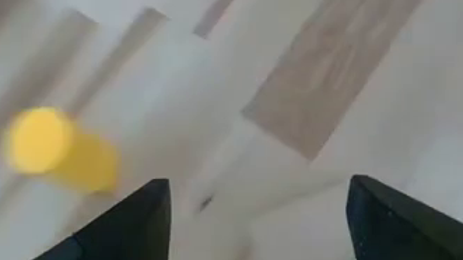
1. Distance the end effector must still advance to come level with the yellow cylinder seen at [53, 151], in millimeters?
78 mm along the approach axis.
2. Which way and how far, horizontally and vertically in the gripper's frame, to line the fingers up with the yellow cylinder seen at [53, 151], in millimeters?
It's 78 mm left and 22 mm down.
